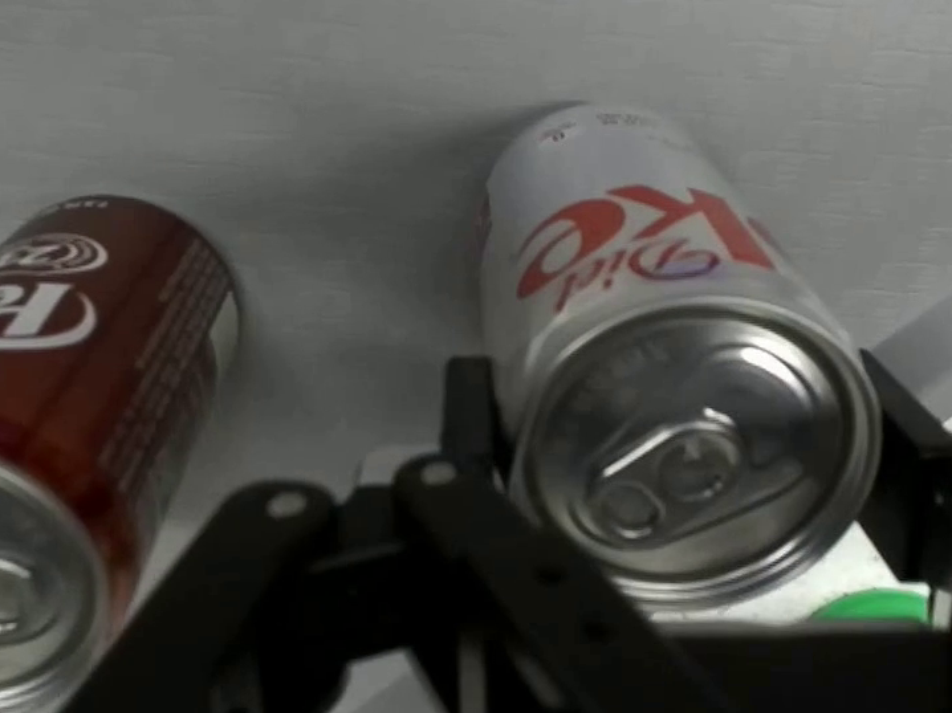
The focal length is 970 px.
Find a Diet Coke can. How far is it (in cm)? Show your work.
Pixel: (672, 369)
Edges: (510, 471), (781, 258)
Span in the image = sqrt((781 - 510)^2 + (471 - 258)^2) = 345 px
Physical span ≈ 5.3 cm
Distance = focal length * physical span / span in the image = 970 * 5.3 / 345 = 14.9 cm
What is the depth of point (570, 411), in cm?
14.3
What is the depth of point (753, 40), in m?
0.22
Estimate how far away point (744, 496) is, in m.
0.15
